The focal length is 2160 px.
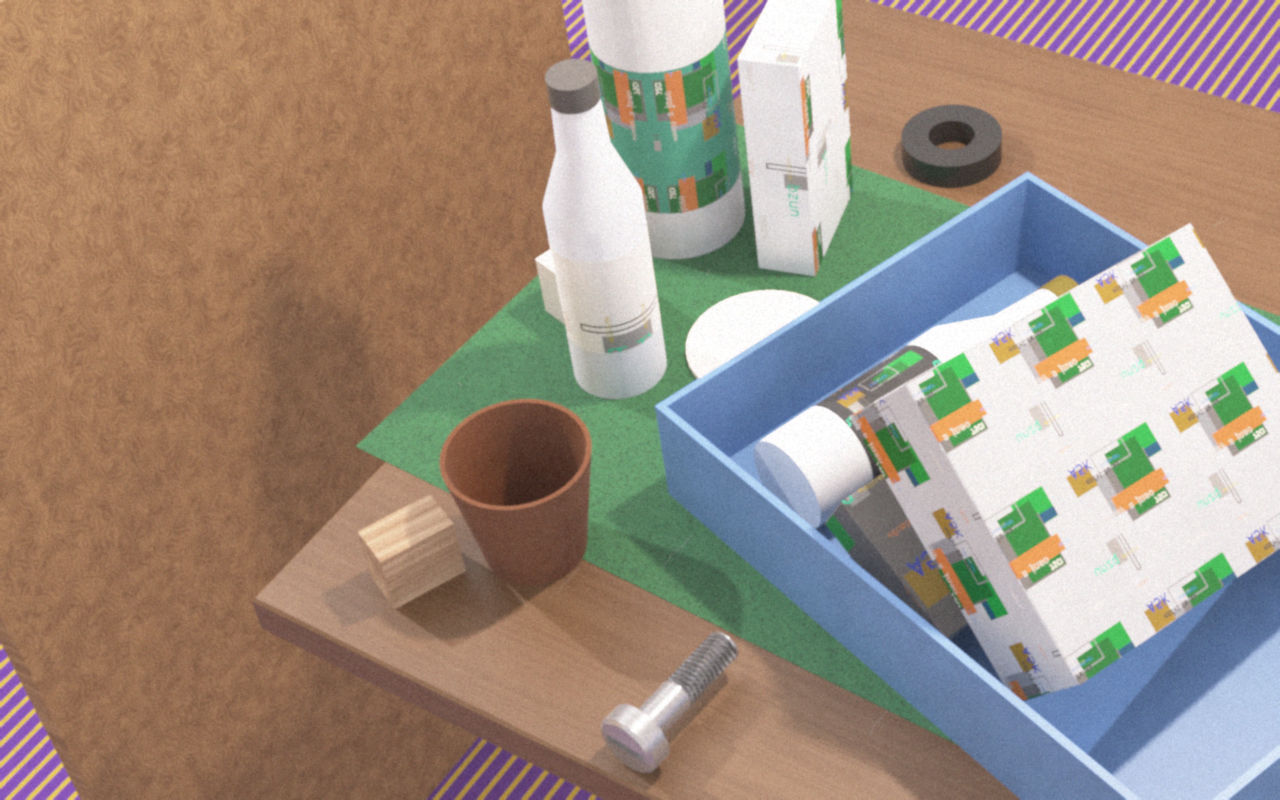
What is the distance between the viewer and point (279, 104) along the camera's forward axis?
160.5 cm

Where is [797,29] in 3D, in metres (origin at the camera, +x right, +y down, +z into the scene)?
(0.097, -0.229, 1.339)

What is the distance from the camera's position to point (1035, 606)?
108.1 cm

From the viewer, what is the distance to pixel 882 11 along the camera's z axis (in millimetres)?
1638

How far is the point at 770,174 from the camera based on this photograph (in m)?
1.382

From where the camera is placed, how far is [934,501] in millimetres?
1112

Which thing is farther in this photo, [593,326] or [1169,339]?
[593,326]

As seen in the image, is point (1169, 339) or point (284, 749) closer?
point (1169, 339)

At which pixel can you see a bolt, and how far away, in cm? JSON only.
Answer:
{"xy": [665, 706], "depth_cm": 116.1}

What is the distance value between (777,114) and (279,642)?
73.3 centimetres

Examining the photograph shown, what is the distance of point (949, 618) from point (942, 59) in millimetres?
560

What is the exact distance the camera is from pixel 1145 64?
2.834m

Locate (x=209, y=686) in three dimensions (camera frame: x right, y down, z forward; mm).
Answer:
(-352, 234, 1770)

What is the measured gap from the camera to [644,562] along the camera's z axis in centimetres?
127.1

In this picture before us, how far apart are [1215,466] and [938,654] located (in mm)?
182

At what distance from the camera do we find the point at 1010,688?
1128mm

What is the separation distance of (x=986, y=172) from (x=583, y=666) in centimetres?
48.3

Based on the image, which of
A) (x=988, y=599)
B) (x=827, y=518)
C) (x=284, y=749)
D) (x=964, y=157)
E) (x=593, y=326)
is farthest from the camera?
(x=284, y=749)
